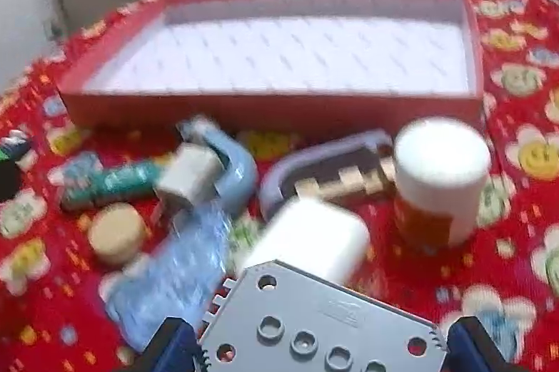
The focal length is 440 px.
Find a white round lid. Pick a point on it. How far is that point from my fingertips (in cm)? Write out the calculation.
Where the fingertips would meet: pixel (328, 330), depth ≈ 12.9 cm
White round lid: pixel (436, 150), depth ≈ 17.5 cm
Ahead = object depth − fingertip depth = 17.5 − 12.9 = 4.6 cm
Right of the fingertips ≈ 4.4 cm
Down from the fingertips ≈ -6.1 cm
Total distance = √(ahead² + right² + down²) = √(4.6² + 4.4² + (-6.1)²) = 8.8 cm
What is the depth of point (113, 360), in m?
0.170
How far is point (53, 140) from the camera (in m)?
0.281
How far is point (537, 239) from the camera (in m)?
0.189
